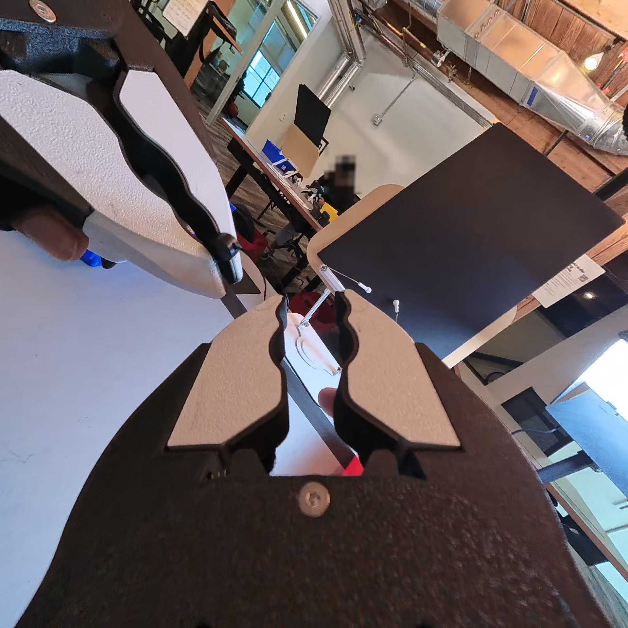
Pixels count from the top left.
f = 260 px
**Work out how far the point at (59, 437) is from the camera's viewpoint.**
211 mm

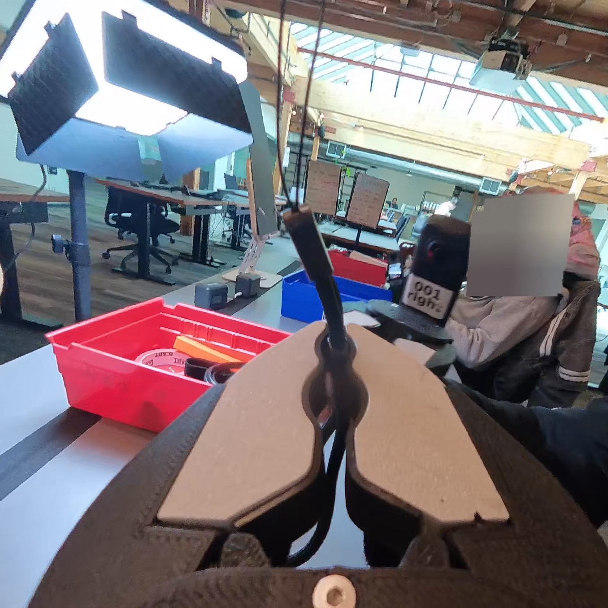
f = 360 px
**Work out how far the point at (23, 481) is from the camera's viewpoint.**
368 mm

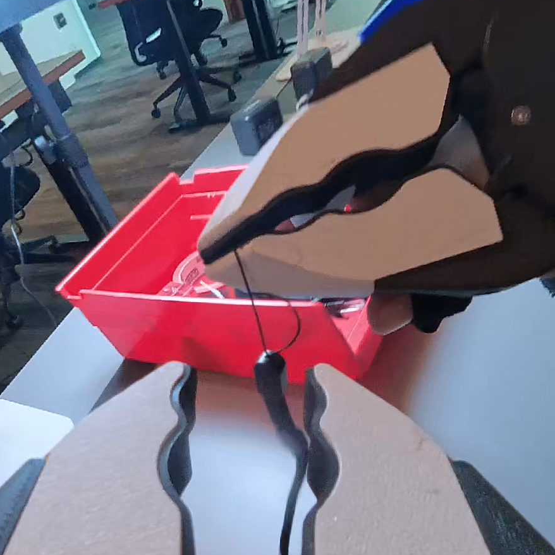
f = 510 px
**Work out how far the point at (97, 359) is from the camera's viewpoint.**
556 mm

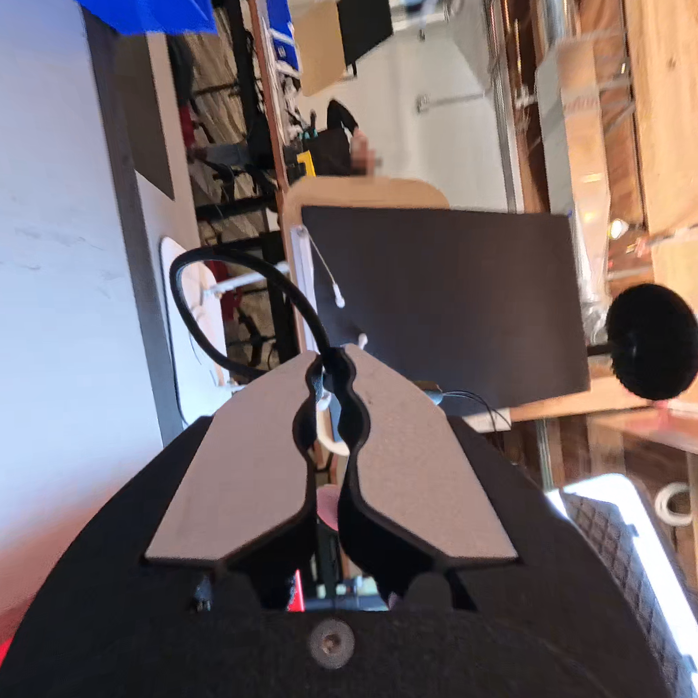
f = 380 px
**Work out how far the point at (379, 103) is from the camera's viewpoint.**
4664 mm

